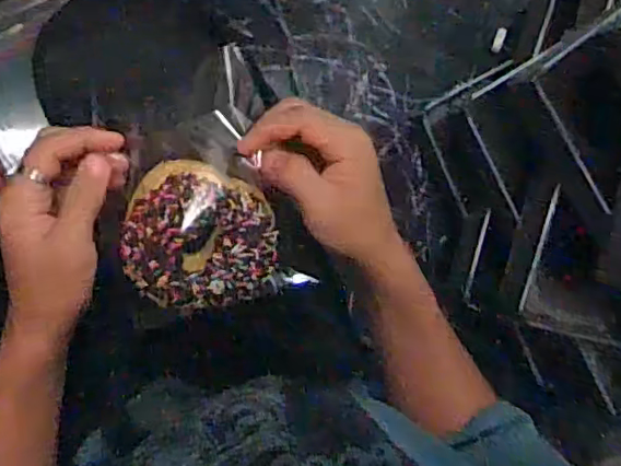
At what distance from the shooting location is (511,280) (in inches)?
30.01

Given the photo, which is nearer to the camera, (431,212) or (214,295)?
(214,295)

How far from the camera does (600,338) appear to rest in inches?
28.39

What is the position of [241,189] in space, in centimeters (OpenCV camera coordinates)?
(-4.2, -2.6, 38.9)

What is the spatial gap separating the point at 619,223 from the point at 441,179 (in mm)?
293

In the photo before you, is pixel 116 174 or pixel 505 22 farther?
pixel 505 22

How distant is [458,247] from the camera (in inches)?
34.54

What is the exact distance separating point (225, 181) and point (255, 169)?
0.019 m

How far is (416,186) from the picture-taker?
888mm

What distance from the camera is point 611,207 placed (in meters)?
0.598

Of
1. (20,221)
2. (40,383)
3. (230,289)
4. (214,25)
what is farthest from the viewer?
(214,25)

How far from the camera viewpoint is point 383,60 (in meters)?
0.849

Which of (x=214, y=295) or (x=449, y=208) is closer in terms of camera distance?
(x=214, y=295)

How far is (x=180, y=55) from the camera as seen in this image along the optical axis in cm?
79.2

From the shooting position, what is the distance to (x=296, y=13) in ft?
2.701

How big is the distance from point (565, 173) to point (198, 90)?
0.442 meters

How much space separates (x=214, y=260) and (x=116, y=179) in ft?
0.268

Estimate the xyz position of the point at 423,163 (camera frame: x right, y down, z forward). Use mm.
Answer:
(150, -93, 873)

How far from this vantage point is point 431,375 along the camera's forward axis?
0.450 metres

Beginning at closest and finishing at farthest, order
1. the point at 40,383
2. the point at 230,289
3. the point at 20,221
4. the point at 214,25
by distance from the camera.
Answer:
the point at 20,221, the point at 40,383, the point at 230,289, the point at 214,25

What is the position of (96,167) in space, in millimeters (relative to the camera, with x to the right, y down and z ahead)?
(-116, -35, 348)

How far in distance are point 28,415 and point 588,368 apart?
2.056ft

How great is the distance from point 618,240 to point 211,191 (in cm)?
40.6
